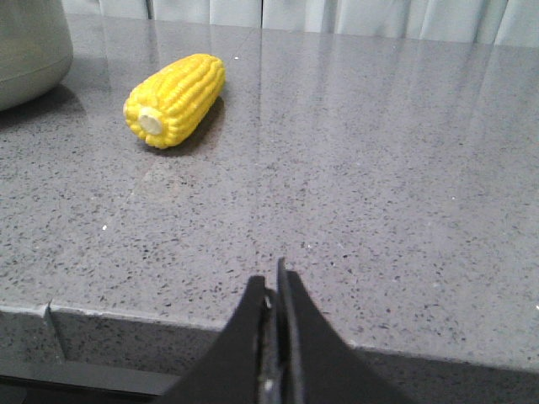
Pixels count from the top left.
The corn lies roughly 210 mm from the fingertips.
